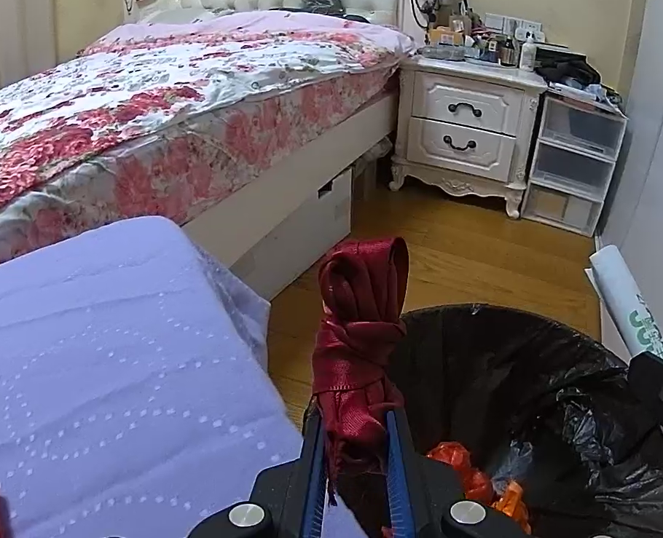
Of the surface at [191, 220] and the surface at [586, 386], the camera is closer to the surface at [586, 386].
The distance between the lens and the surface at [407, 97] is 158.5cm.
The lilac quilted cover seen at [73, 354] lies at roughly 22.3cm from the camera.
The surface at [221, 416] lies at roughly 19.1cm from the camera.
The distance from the camera to the surface at [36, 48] comes out to 223.6cm.
distance from the lilac quilted cover seen at [73, 354] to the surface at [407, 97] is roughly 158.8cm
